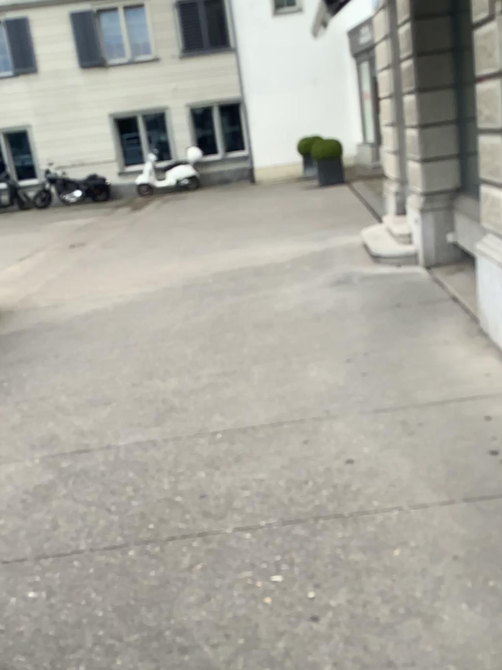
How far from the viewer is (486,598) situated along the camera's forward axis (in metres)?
2.61

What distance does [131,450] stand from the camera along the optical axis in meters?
4.44

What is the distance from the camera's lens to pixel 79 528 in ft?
11.8

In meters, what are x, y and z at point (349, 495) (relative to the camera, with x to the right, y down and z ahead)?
(0.45, 0.73, 3.50)

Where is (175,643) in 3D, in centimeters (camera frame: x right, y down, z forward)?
(-26, 106, 267)

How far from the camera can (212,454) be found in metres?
4.20

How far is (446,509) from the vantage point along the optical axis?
3232 mm

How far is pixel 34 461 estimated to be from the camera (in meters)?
4.51

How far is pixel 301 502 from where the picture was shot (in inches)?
138

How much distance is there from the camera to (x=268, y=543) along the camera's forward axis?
10.5ft

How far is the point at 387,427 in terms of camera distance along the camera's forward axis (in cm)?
418
